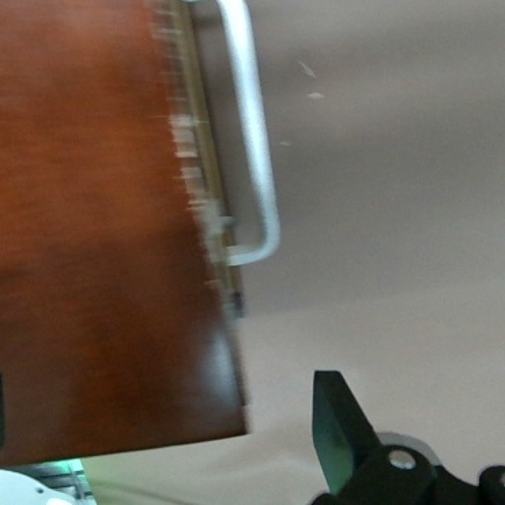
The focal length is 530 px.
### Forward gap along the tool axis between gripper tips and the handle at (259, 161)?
~30.7 cm

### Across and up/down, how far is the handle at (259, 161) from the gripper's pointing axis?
6.9 cm right; 5.6 cm up

